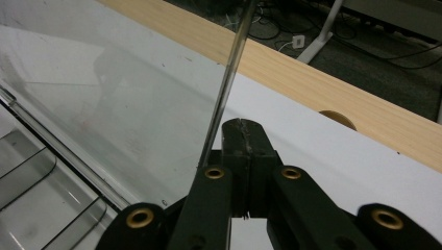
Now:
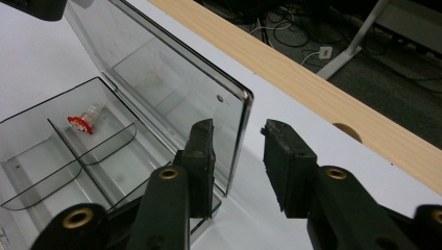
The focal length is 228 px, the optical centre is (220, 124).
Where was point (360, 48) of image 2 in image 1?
[331, 34]
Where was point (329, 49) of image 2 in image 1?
[302, 38]
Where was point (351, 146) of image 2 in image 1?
[345, 135]
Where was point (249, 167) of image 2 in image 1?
hidden
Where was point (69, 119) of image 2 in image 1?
out of view
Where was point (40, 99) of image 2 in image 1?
out of view
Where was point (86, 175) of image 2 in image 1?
out of view
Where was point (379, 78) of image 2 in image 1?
[354, 61]
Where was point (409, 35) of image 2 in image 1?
[376, 16]
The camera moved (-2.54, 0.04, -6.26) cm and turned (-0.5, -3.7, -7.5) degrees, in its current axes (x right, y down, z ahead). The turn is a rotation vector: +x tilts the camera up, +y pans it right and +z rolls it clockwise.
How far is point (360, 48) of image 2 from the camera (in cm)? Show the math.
Same point in image 1: (331, 34)
Lens distortion: small
Corrected for the turn = (331, 34) rotated by (0.5, 3.7, 7.5) degrees = (362, 45)
Disparity in y = 45 - 48 = -3 px, too small to triangulate
Depth by eye ≈ 147.5 cm
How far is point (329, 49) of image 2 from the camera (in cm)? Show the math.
Same point in image 1: (302, 38)
Lens distortion: small
Corrected for the turn = (302, 38) rotated by (0.5, 3.7, 7.5) degrees = (330, 46)
Disparity in y = 46 - 49 = -3 px, too small to triangulate
Depth by eye ≈ 139.0 cm
